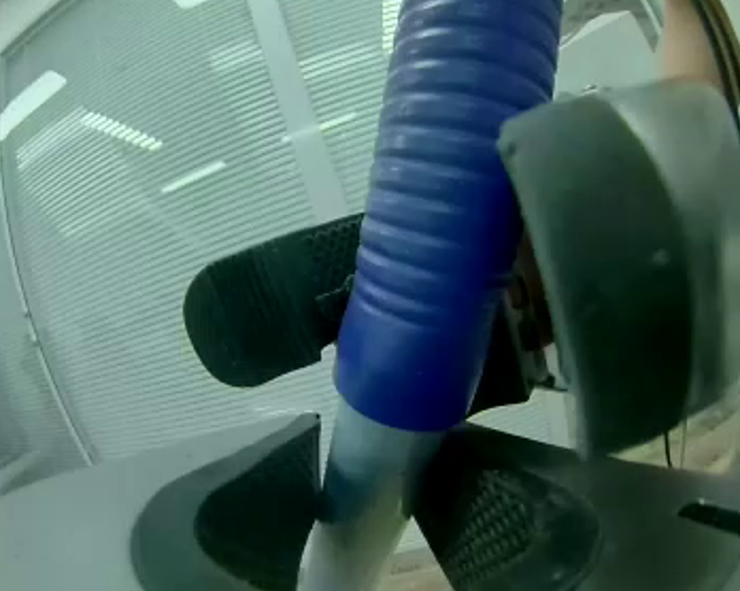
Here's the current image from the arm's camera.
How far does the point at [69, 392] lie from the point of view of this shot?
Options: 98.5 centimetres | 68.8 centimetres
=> 98.5 centimetres
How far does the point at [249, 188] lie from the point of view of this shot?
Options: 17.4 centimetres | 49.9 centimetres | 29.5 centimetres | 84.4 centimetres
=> 84.4 centimetres
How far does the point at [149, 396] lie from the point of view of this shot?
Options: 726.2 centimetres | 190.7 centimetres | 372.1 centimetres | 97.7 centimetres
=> 97.7 centimetres
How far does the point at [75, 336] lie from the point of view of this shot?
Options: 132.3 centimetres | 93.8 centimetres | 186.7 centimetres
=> 93.8 centimetres
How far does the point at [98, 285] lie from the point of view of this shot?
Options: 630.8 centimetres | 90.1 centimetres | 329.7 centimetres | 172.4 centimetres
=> 90.1 centimetres
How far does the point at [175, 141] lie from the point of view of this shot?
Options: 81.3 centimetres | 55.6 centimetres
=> 81.3 centimetres
